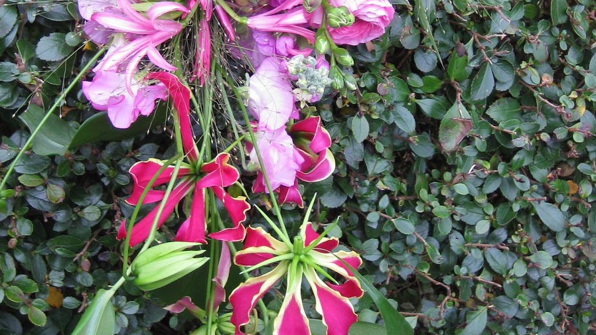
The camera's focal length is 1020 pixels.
Relative to the camera, the cascading bridal bouquet sits at a depth of 68.7 cm.
Relative to the camera, the pale pink sweet pea at (271, 95) sits at a depth of 65.4 cm.
The real-world length of the pale pink sweet pea at (271, 95) comes to approximately 4.7 cm.
